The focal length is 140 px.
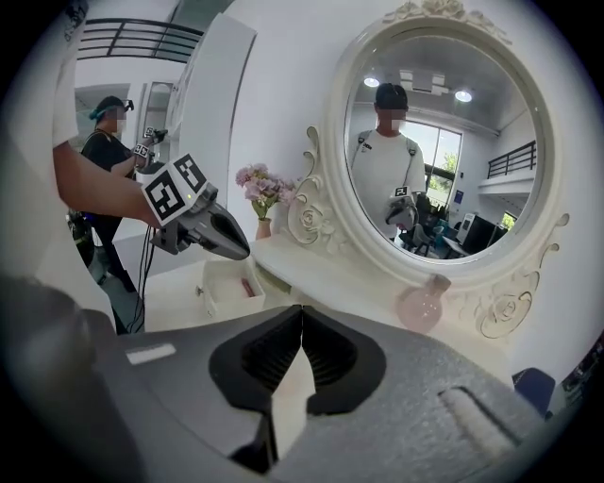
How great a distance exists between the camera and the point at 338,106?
24.4 cm

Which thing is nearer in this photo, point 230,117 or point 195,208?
point 195,208

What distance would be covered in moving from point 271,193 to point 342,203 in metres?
0.173

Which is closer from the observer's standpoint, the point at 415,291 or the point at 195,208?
the point at 195,208

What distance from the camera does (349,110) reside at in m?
0.252

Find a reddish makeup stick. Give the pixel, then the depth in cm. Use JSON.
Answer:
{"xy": [248, 287], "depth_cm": 34.0}

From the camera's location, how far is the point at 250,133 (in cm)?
49.5

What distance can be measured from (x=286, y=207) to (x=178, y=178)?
0.990 feet

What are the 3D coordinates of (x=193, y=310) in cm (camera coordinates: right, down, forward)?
(-23.5, 16.1, 25.1)

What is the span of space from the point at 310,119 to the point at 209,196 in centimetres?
32.2

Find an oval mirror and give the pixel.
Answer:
(440, 141)

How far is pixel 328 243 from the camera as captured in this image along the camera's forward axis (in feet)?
1.152

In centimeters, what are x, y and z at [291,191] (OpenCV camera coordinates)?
(-2.6, -11.9, 36.1)

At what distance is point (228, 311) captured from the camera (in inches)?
9.19

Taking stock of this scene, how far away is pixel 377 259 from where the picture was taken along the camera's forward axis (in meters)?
0.278

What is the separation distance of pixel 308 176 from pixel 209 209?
236mm

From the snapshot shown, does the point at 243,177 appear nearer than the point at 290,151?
Yes

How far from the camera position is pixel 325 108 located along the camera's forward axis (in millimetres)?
265

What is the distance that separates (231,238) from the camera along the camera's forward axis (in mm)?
232
